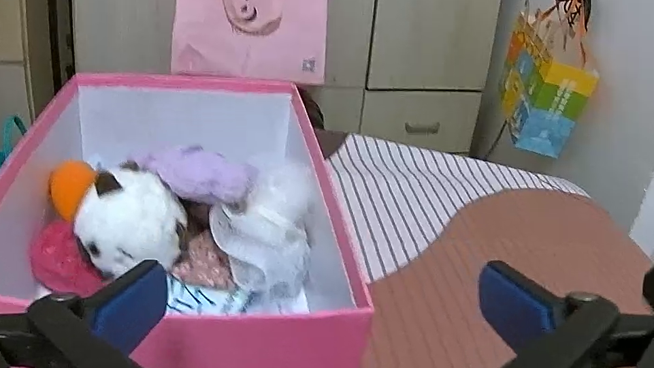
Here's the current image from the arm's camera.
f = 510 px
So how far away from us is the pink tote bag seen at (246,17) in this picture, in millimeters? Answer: about 1007 mm
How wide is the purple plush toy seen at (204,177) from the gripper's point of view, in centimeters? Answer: about 3.5 cm
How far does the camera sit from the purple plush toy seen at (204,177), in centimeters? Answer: about 32.5 cm
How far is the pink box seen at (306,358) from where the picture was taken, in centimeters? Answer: about 21.3 cm
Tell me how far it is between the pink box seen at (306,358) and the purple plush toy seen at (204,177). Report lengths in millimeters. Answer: about 151 mm
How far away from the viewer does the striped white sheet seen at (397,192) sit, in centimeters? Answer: about 52.4 cm
